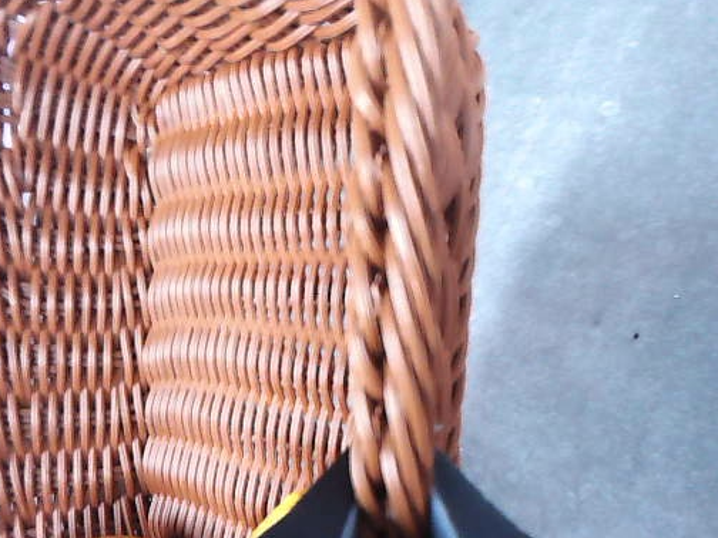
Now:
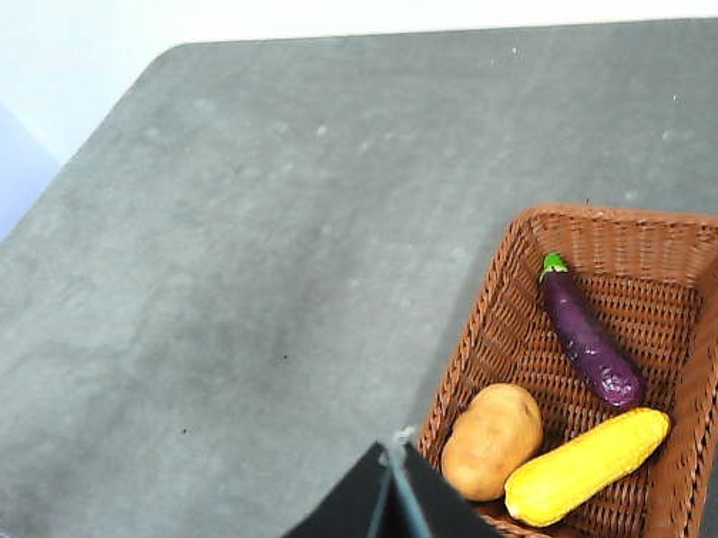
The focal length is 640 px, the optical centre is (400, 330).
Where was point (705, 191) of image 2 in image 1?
out of view
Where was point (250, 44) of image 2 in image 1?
out of view
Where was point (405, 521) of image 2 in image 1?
on the gripper
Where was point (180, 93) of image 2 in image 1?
out of view
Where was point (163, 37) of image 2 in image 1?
out of view
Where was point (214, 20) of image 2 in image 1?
out of view
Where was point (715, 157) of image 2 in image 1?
out of view
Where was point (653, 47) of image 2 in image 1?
out of view
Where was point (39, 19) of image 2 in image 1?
out of view
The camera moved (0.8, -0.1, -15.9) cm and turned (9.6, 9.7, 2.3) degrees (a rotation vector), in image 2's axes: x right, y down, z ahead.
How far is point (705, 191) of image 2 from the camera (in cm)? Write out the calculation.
In image 1: out of view, so can't triangulate
Estimated depth ≈ 59.1 cm
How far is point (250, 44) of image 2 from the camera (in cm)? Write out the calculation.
In image 1: out of view, so can't triangulate
Estimated depth ≈ 99.3 cm
